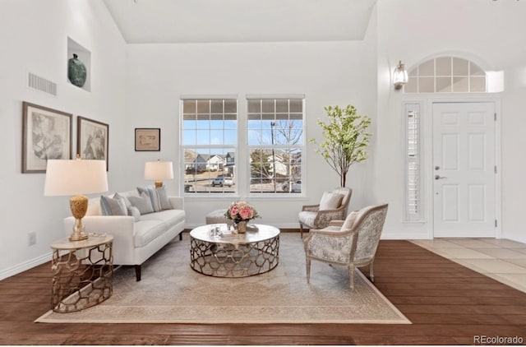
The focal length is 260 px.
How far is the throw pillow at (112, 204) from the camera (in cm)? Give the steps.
Edges: (100, 206), (126, 206)
Actual size ≈ 28.0 cm
Size in pixels = 126 - 100 = 26 px
Distance = focal length × actual size / size in pixels = 260 × 28.0 / 26 = 280.0 cm
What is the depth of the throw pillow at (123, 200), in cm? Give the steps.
Edges: (115, 192), (131, 205)
Actual size ≈ 25.5 cm
Size in pixels = √((131 - 115)² + (205 - 192)²) = 21 px
Distance = focal length × actual size / size in pixels = 260 × 25.5 / 21 = 315.7 cm
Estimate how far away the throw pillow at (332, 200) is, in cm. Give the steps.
Edges: (320, 201), (342, 201)
Actual size ≈ 34.3 cm
Size in pixels = 342 - 320 = 22 px
Distance = focal length × actual size / size in pixels = 260 × 34.3 / 22 = 405.4 cm
